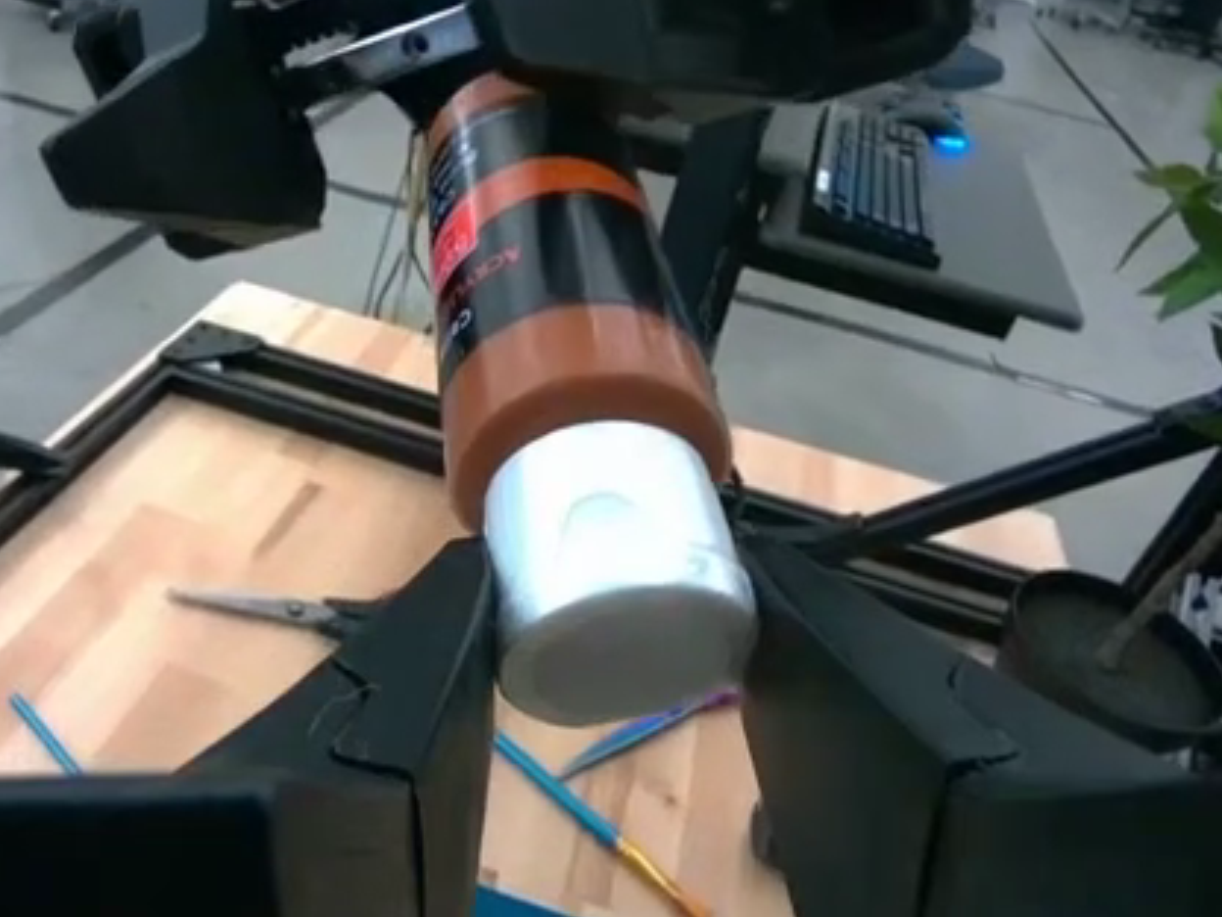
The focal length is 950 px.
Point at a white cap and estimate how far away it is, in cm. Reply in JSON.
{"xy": [624, 589], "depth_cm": 9.0}
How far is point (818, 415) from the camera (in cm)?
245.9
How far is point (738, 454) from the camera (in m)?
0.796
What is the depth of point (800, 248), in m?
1.042
